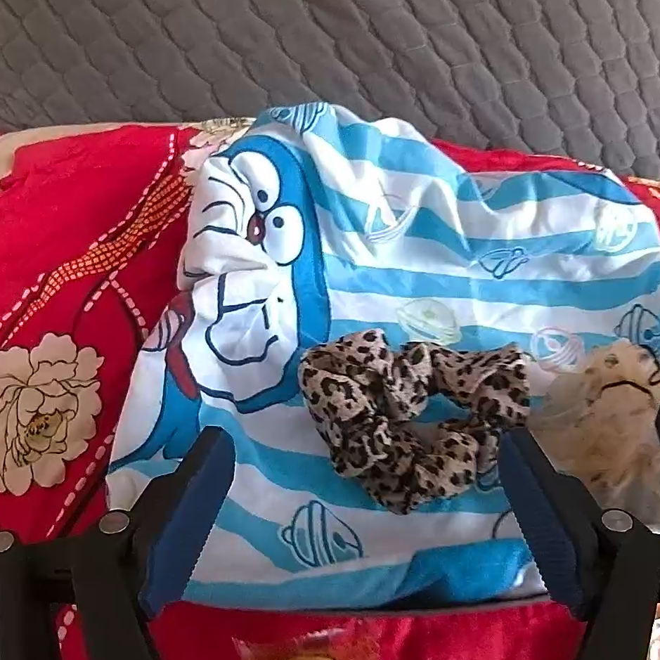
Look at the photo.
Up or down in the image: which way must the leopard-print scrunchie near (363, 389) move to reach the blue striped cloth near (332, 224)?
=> up
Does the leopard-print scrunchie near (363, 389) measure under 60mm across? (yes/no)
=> no
